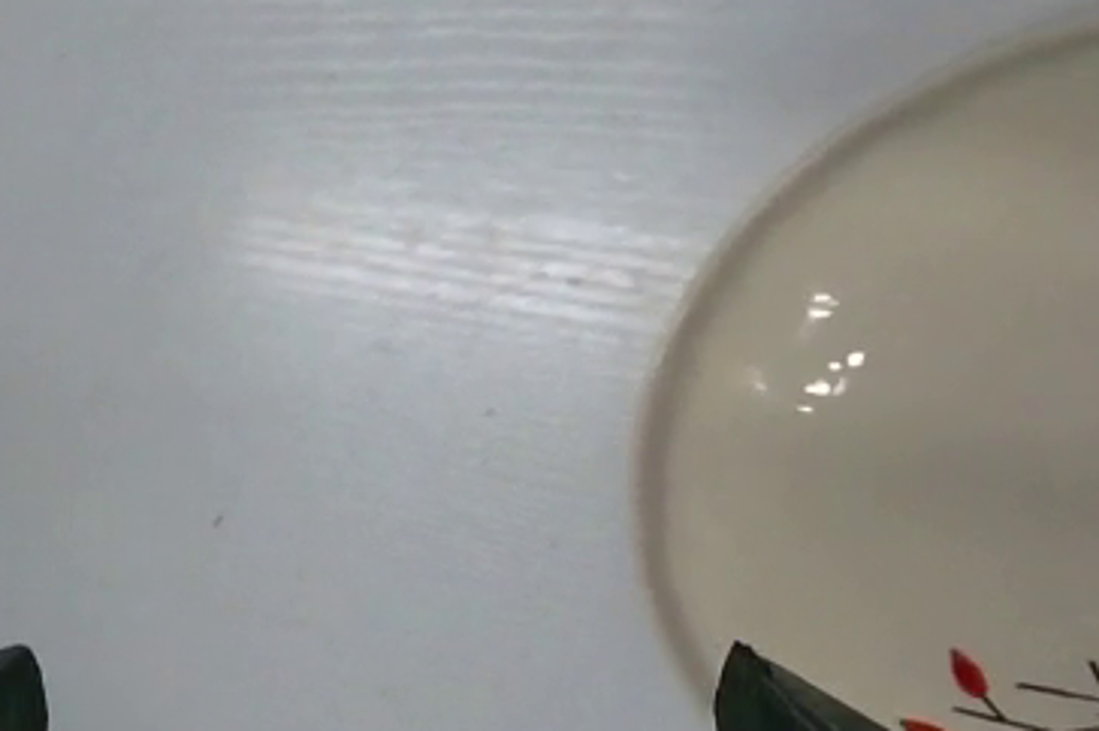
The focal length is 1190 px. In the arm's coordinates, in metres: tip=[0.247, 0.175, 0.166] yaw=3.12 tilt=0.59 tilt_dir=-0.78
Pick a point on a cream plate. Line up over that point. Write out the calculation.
Cream plate: pixel (1000, 457)
Spot straight below the gripper: (693, 337)
Gap right in the picture ≈ 0.068 m
Gap up in the picture ≈ -0.018 m
Picture right, in the arm's axes = (cos(yaw), sin(yaw)) = (cos(3.12), sin(3.12)) = (-1.000, 0.022)
Picture up, in the arm's axes = (-sin(yaw), cos(yaw)) = (-0.022, -1.000)
Move = gap right × picture right + gap up × picture up = 0.068 × (-1.000, 0.022) + (-0.018) × (-0.022, -1.000) = (-0.068, 0.019) m
Target = tip + move = (0.247, 0.175) + (-0.068, 0.019) = (0.179, 0.194) m
Length of the move = √((-0.068)² + 0.019²) = 0.071 m
Lined up before moving (within 0.02 m)? 0.071 ≥ 0.02, so no
